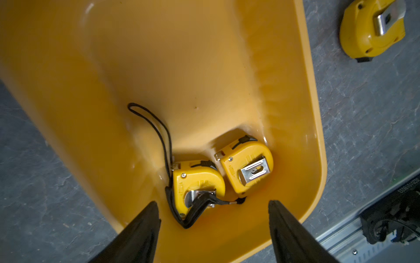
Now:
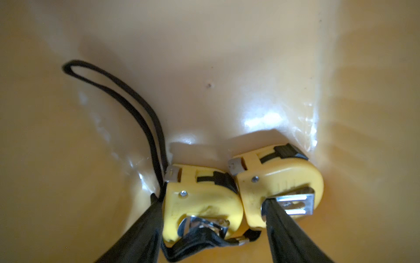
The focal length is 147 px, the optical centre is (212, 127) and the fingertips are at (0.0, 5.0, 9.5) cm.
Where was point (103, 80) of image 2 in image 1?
[144, 112]
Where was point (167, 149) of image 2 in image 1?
[172, 152]
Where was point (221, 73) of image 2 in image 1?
[200, 100]
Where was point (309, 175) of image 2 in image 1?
[261, 149]
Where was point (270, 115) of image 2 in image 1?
[232, 120]
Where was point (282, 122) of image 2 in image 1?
[240, 123]
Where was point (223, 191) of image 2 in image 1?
[208, 170]
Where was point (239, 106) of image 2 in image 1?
[214, 118]
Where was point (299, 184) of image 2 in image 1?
[257, 155]
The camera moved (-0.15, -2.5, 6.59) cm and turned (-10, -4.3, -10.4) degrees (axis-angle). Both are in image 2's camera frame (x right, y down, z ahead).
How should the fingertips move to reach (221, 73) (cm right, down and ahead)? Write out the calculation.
Match in image 1: (200, 100)
Lens distortion: small
Corrected for the turn = (200, 100) rotated by (10, 4.3, 10.4) degrees = (218, 72)
Shift in x = 218 - 221 = -3 px, too small to triangulate
Depth by eye ≈ 8.1 cm
Right of the camera ≈ 0.5 cm
Down from the camera ≈ -2.8 cm
Offset = (right, down, depth) - fingertips = (0.5, -2.8, 8.1) - (0.0, 5.0, 9.5) = (0.5, -7.8, -1.4) cm
Would the fingertips close on that exact spot? no
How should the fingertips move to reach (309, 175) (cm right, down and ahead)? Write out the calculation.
Match in image 1: (261, 149)
Lens distortion: small
Corrected for the turn = (261, 149) rotated by (10, 4.3, 10.4) degrees = (270, 133)
Shift in y = 133 - 175 = -42 px
Pixels from centre = 133 - 127 = 6 px
Depth = (focal length × move down - pixels from centre × move ahead) / shift = (147 × (-2.5) - 6 × 6.59) / (-42) = (-367.5 - 39.54) / (-42) = -407.04 / (-42) = 9.7 cm
Right of the camera ≈ 6.5 cm
Down from the camera ≈ 3.0 cm
Offset = (right, down, depth) - fingertips = (6.5, 3.0, 9.7) - (0.0, 5.0, 9.5) = (6.5, -2.0, 0.2) cm
Would the fingertips close on that exact spot? no
